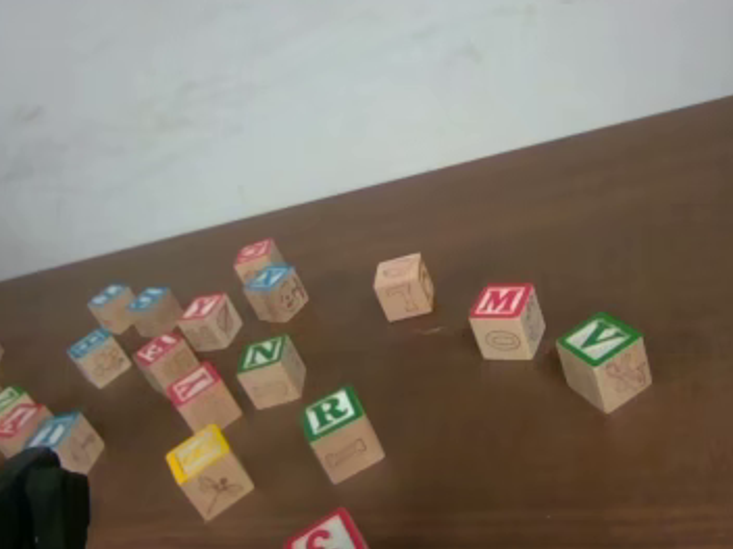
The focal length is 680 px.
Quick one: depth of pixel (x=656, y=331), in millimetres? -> 351 mm
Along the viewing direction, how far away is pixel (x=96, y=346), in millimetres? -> 526 mm
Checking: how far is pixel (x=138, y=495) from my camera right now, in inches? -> 16.0 in
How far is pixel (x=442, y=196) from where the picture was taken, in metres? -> 0.584 m
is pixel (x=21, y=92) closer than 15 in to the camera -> No
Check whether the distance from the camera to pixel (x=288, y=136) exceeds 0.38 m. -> Yes
